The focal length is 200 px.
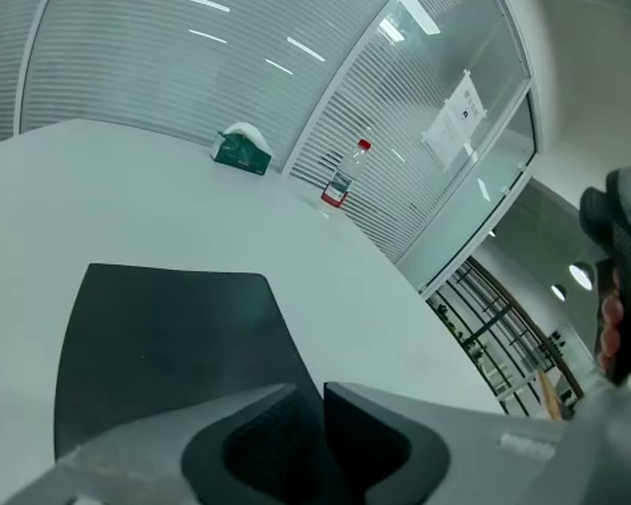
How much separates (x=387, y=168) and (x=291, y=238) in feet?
2.730

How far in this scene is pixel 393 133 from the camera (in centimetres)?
83.5

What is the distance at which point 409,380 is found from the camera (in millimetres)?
188

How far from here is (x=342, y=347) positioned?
0.598 ft

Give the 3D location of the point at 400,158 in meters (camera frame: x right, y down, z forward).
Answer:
(0.421, -0.470, 0.933)

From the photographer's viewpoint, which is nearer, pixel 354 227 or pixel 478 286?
pixel 354 227

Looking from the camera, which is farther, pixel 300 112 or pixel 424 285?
pixel 424 285

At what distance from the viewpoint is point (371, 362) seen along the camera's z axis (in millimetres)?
185

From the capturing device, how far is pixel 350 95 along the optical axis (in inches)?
26.51

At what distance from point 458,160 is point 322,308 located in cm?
138.2

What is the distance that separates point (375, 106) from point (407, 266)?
1.226m

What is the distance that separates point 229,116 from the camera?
0.587 metres

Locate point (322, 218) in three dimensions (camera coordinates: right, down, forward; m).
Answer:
(0.017, -0.088, 0.518)

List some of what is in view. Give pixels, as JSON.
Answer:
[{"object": "notebook", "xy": [169, 336]}]

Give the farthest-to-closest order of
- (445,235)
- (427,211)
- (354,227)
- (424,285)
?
(424,285), (445,235), (427,211), (354,227)

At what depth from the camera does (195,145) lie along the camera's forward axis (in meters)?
0.549

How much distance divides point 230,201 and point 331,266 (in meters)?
0.204

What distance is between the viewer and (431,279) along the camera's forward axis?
1.970 m
